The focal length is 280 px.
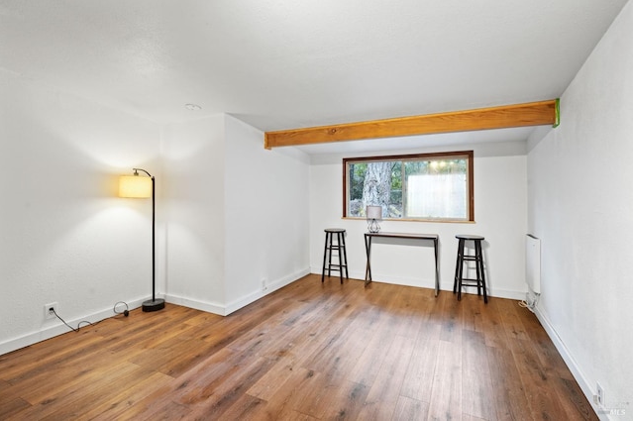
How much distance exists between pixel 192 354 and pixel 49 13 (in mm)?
2504

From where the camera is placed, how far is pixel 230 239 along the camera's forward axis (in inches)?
131

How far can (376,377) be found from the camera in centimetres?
210

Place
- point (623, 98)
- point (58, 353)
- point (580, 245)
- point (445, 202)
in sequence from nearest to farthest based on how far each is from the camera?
point (623, 98)
point (580, 245)
point (58, 353)
point (445, 202)

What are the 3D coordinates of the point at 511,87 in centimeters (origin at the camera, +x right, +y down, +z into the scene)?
(167, -105, 240)

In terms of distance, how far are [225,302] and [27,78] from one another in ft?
9.08

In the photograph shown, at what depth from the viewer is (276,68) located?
83.0 inches

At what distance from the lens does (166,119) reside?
11.3 feet

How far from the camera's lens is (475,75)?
7.19ft

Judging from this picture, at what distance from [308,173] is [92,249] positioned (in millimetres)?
3366

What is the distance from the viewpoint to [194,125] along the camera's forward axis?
3406 millimetres

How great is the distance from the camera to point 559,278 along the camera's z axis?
8.21 feet

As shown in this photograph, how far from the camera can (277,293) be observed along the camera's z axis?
404 cm

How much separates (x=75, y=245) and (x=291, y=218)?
8.97 ft

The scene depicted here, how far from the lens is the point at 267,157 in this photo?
4048 mm

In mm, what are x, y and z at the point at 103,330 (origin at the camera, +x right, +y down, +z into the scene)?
(-2151, 1210, 2830)

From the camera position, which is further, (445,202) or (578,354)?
(445,202)

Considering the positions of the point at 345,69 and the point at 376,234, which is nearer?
the point at 345,69

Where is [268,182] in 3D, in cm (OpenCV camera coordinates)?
(-69, -40, 408)

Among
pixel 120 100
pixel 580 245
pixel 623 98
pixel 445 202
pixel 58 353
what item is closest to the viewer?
pixel 623 98

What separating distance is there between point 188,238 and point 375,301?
256 centimetres

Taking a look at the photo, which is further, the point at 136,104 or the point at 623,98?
the point at 136,104

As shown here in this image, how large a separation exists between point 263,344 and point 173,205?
209 centimetres
